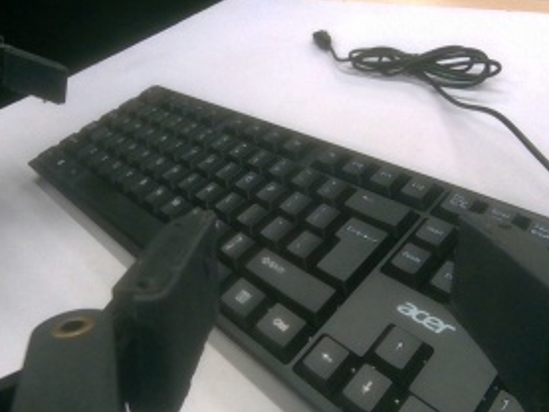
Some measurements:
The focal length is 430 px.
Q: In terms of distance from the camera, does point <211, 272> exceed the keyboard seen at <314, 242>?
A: Nope
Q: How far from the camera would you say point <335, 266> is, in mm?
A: Approximately 188 millimetres.
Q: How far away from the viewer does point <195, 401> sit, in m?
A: Its depth is about 0.180 metres.
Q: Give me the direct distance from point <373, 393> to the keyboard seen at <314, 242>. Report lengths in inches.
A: 3.0 inches or so.
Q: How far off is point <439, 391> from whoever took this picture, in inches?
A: Roughly 5.6 inches from the viewpoint.
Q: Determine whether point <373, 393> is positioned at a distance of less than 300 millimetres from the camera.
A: Yep
